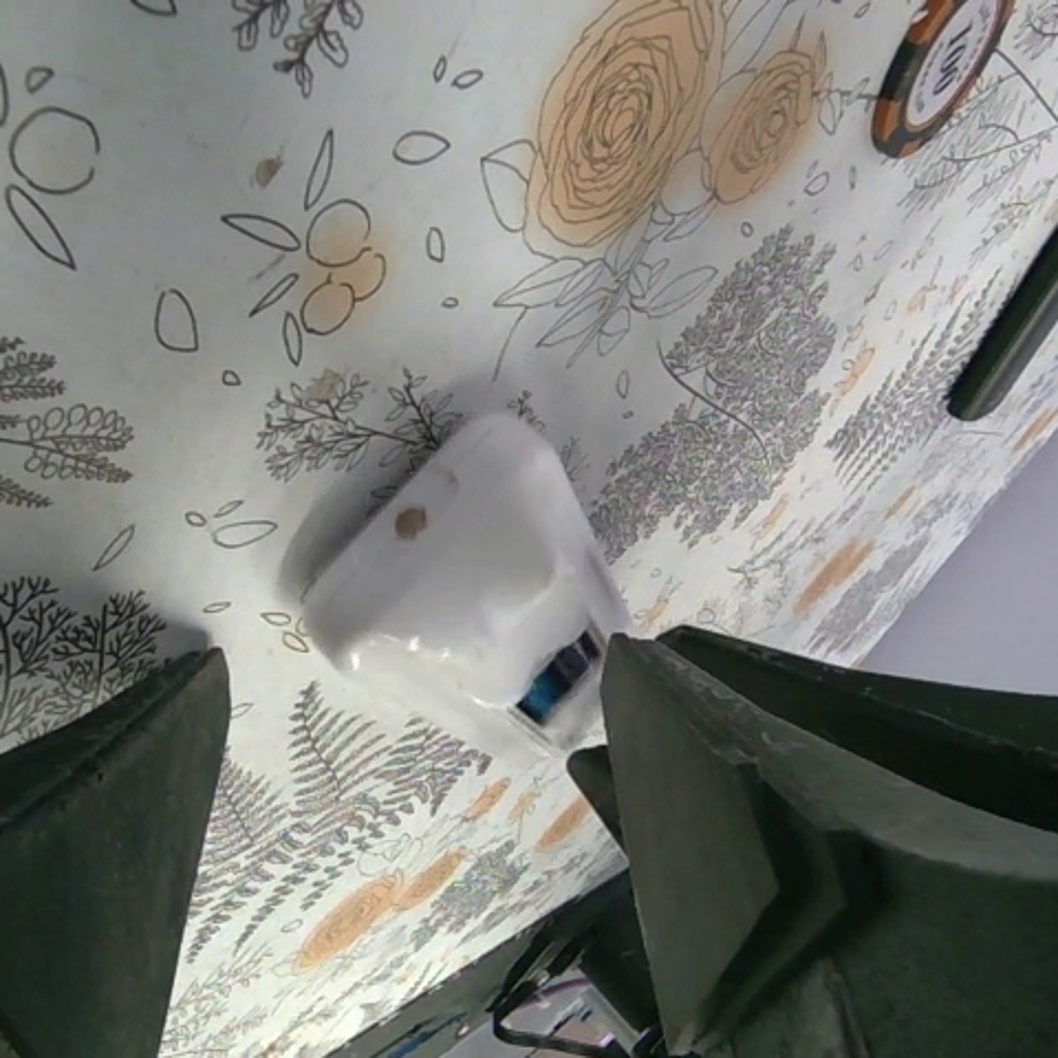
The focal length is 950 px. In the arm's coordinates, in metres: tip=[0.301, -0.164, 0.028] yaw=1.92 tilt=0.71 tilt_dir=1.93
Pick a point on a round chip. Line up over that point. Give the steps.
Round chip: at (946, 45)
Spot straight below the gripper: (401, 650)
Error right in the image ≈ 0.150 m
Error up in the image ≈ 0.050 m
Image right, in the arm's axes = (cos(yaw), sin(yaw)) = (cos(1.92), sin(1.92)) = (-0.342, 0.940)
Image up, in the arm's axes = (-sin(yaw), cos(yaw)) = (-0.940, -0.342)
Move = error right * image right + error up * image up = 0.150 * (-0.342, 0.940) + 0.050 * (-0.940, -0.342) = (-0.098, 0.124) m
Goal = tip + move = (0.301, -0.164) + (-0.098, 0.124) = (0.203, -0.040) m
Length of the move = sqrt((-0.098)^2 + 0.124^2) = 0.158 m
Lined up already (within 0.02 m)? 0.158 >= 0.02, so no
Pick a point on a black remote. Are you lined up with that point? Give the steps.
Black remote: at (1052, 270)
Spot straight below the gripper: (401, 650)
Error right in the image ≈ 0.314 m
Error up in the image ≈ -0.070 m (measured parallel to the ground, though from here the point appears above the landing spot)
Image right, in the arm's axes = (cos(yaw), sin(yaw)) = (cos(1.92), sin(1.92)) = (-0.342, 0.940)
Image up, in the arm's axes = (-sin(yaw), cos(yaw)) = (-0.940, -0.342)
Move = error right * image right + error up * image up = 0.314 * (-0.342, 0.940) + (-0.070) * (-0.940, -0.342) = (-0.042, 0.319) m
Goal = tip + move = (0.301, -0.164) + (-0.042, 0.319) = (0.259, 0.155) m
Length of the move = sqrt((-0.042)^2 + 0.319^2) = 0.322 m
Lined up (within 0.02 m)? 0.322 >= 0.02, so no
